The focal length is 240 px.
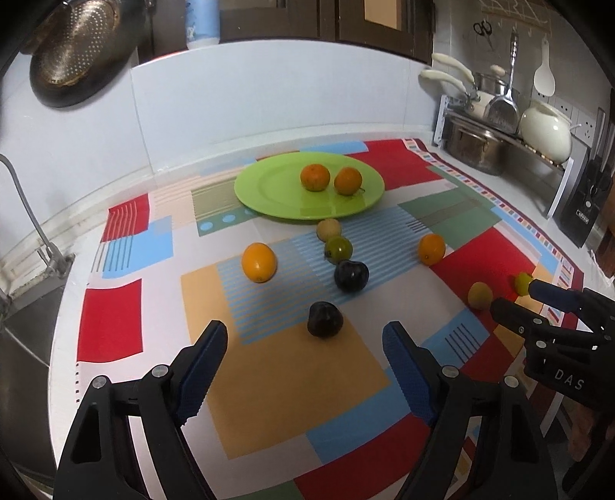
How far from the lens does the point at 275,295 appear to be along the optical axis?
0.208 m

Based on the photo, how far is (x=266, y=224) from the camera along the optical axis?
0.283 metres

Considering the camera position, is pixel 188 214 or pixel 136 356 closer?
pixel 136 356

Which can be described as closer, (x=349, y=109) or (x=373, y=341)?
(x=373, y=341)

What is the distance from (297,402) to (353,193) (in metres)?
0.266

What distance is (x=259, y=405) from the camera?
0.139 m

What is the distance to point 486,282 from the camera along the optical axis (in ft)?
0.687

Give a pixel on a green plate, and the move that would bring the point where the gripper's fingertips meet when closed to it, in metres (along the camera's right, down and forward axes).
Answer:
[268, 192], offset (-0.052, -0.135, 0.200)

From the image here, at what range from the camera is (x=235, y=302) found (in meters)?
0.202

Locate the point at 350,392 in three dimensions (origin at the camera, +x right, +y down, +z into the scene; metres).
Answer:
(0.032, 0.093, 0.145)

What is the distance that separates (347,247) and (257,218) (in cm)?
13.0

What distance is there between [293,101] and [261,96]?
0.205 ft

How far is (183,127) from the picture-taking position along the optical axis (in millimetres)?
315

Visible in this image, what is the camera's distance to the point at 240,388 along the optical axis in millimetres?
147

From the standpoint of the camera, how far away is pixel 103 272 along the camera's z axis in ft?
0.708

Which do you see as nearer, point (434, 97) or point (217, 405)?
point (217, 405)

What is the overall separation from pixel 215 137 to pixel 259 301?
31.8cm

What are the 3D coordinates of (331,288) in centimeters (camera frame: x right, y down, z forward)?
(2.4, 2.5, 21.3)
